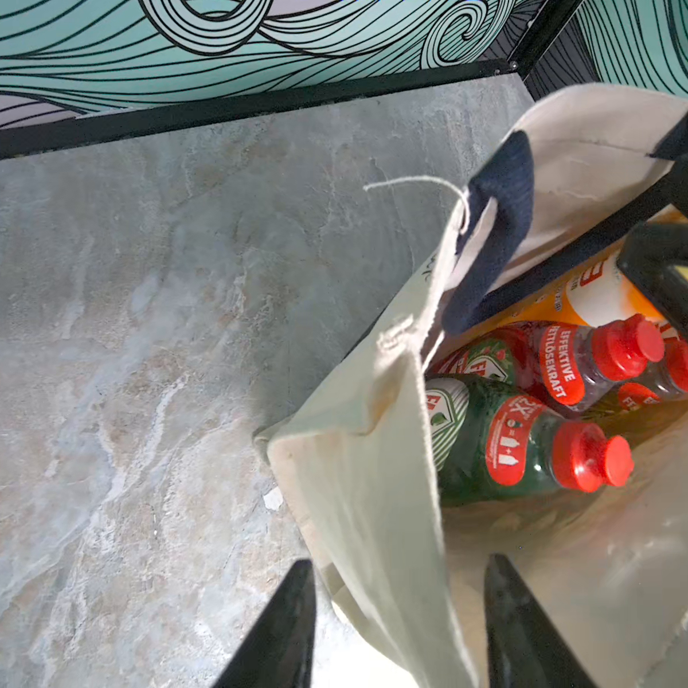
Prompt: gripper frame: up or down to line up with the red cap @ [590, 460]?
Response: Down.

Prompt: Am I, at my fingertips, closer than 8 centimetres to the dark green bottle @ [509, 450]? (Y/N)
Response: N.

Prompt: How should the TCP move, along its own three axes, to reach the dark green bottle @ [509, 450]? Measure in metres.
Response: 0.060 metres right, 0.050 metres down and 0.100 metres forward.

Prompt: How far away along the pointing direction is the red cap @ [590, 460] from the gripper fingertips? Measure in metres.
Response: 0.079 metres.

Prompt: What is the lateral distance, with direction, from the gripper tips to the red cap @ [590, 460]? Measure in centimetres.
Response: 9.2 centimetres right.

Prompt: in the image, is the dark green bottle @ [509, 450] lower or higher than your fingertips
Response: Higher.

